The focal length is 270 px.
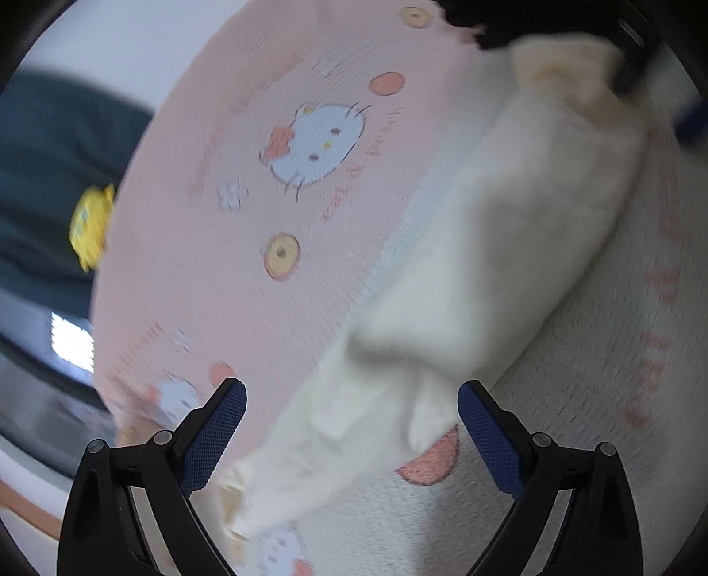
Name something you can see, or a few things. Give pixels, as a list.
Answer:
- cream garment [464, 275]

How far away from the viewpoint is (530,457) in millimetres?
56
